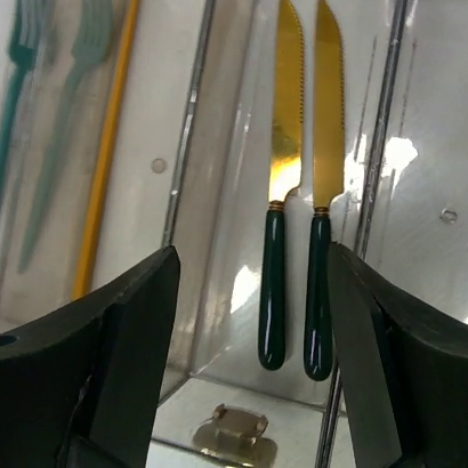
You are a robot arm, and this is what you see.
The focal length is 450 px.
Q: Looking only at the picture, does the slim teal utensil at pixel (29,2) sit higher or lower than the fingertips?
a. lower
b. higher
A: b
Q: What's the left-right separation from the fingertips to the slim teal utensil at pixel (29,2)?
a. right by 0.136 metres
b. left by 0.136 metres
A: b
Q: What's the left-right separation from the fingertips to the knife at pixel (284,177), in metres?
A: right by 0.014 metres
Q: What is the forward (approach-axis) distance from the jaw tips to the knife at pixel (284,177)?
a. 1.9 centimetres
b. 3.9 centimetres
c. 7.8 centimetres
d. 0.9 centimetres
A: c
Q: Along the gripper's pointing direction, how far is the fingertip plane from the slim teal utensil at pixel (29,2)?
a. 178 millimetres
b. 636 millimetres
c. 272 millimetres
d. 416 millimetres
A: a
